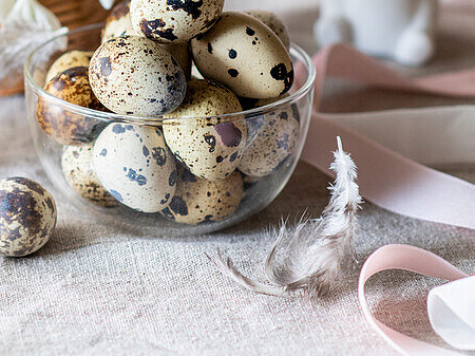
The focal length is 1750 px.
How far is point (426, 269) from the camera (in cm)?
52.8
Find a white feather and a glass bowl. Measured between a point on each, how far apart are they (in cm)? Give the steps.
White feather: at (310, 242), depth ≈ 52.5 cm
Glass bowl: at (88, 124), depth ≈ 51.9 cm
Gap across the image ≈ 7.6 cm
Depth gap = 52.5 - 51.9 = 0.6 cm
Total distance = √(gap across the image² + depth gap²) = √(7.6² + 0.6²) = 7.6 cm
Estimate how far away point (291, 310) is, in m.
0.518
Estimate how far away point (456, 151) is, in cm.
59.7
